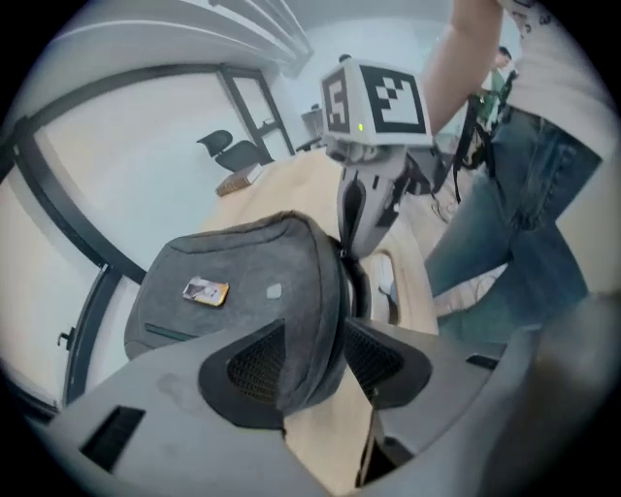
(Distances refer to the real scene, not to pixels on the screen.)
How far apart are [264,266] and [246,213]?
284 mm

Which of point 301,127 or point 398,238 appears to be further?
point 301,127

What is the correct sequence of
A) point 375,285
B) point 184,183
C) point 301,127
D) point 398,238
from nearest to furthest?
point 375,285
point 398,238
point 184,183
point 301,127

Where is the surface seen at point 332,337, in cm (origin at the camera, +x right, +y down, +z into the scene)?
(1.8, 8.3, 12.3)

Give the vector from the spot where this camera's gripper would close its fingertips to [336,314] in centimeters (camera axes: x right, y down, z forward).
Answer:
(1.2, 0.6, 1.1)

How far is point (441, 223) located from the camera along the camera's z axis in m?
1.054

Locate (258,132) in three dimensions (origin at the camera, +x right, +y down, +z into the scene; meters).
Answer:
(-0.613, -1.301, 1.342)

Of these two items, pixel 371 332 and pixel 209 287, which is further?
pixel 209 287

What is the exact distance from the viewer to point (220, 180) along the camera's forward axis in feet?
3.213

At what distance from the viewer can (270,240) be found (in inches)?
9.86

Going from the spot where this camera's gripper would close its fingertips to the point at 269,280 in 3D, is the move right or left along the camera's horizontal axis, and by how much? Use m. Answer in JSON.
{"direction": "left", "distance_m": 0.070}

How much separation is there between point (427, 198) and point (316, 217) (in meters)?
1.583

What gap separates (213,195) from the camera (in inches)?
36.48

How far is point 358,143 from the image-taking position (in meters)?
0.113

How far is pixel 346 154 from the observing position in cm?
13.4

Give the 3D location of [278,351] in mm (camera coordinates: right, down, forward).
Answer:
(-20, 60, 73)

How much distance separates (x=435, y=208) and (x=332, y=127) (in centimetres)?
159.4

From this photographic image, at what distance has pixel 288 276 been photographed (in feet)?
0.635

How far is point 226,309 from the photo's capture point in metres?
0.185

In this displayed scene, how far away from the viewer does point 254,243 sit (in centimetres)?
25.7

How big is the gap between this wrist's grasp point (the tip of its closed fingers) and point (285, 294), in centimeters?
8.0

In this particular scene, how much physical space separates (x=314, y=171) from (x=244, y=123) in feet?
4.792

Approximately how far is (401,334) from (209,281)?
276mm

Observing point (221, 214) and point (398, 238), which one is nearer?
point (398, 238)

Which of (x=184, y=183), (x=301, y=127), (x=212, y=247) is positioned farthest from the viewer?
(x=301, y=127)

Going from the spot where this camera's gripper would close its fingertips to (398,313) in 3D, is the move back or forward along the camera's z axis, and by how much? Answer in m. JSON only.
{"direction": "forward", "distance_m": 0.048}

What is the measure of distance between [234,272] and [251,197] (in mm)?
360
